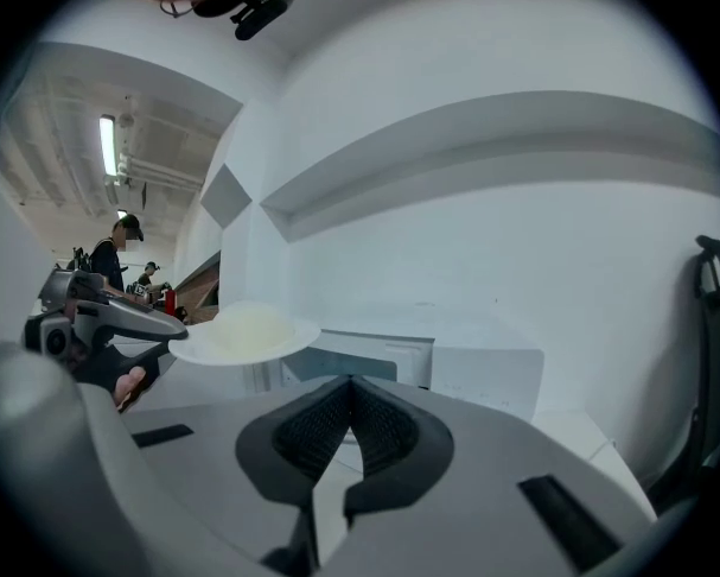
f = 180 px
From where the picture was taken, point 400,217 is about 504 millimetres away.
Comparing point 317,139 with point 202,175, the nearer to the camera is point 317,139.
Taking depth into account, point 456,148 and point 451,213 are 214 millimetres apart.
